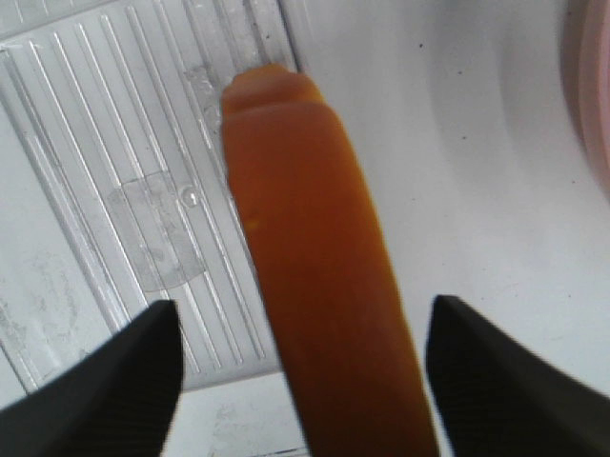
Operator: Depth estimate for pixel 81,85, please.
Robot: The estimated depth of pixel 81,85 from the camera is 0.193 meters.
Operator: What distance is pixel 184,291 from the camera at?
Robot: Pixel 184,291 appears at a camera distance of 0.218 meters.
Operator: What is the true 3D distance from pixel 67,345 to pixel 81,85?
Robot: Going straight from pixel 67,345 to pixel 81,85 covers 0.125 meters.
